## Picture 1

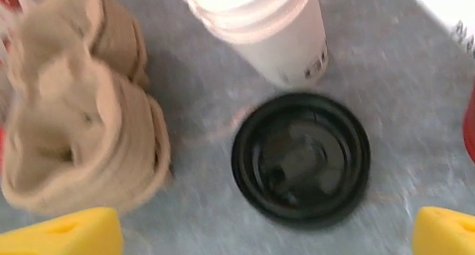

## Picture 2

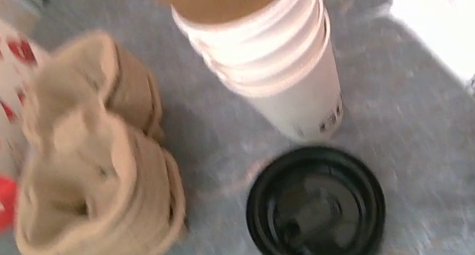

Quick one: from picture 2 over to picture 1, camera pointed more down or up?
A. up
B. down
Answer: B
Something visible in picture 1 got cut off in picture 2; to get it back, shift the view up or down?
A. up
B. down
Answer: B
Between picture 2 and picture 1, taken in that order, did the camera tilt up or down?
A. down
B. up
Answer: A
